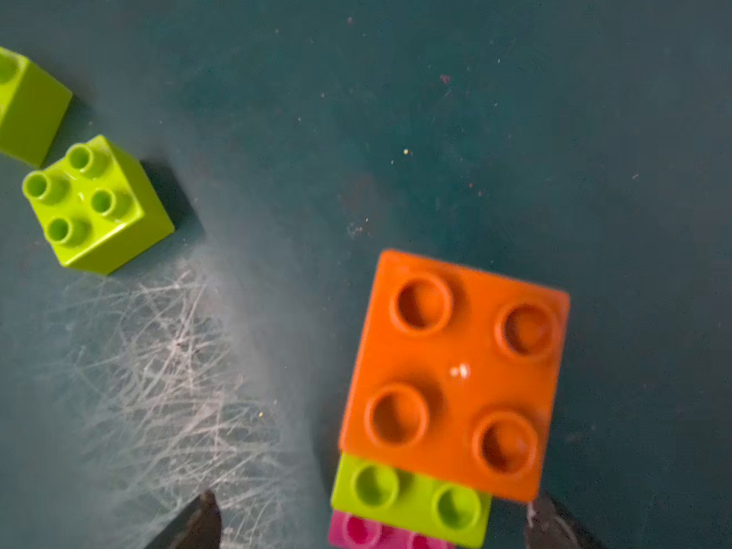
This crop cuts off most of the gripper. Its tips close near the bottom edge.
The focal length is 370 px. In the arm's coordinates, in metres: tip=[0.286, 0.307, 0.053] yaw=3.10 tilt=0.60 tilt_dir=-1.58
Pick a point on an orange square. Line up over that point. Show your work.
Orange square: at (456, 375)
Where the gripper would land: (362, 517)
Gap right in the image ≈ 0.017 m
Gap up in the image ≈ 0.035 m
Image right, in the arm's axes = (cos(yaw), sin(yaw)) = (cos(3.10), sin(3.10)) = (-0.999, 0.042)
Image up, in the arm's axes = (-sin(yaw), cos(yaw)) = (-0.042, -0.999)
Move = gap right · image right + gap up · image up = 0.017 · (-0.999, 0.042) + 0.035 · (-0.042, -0.999) = (-0.018, -0.034) m
Goal = tip + move = (0.286, 0.307) + (-0.018, -0.034) = (0.268, 0.273) m
Length of the move = √((-0.018)² + (-0.034)²) = 0.038 m
Lined up to begin with (within 0.02 m)? 0.038 ≥ 0.02, so no
